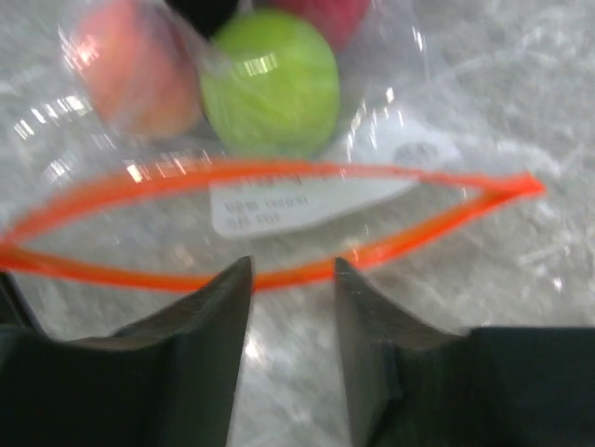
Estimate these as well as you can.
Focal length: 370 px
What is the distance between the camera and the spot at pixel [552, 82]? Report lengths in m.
Roughly 0.24 m from the viewpoint.
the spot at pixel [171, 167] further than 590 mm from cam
No.
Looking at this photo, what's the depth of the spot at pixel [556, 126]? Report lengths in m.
About 0.23 m.
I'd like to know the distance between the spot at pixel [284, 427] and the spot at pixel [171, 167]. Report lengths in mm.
It comes to 180 mm.
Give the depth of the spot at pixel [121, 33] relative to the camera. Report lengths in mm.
202 mm or so.
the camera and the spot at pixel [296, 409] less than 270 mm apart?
Yes.
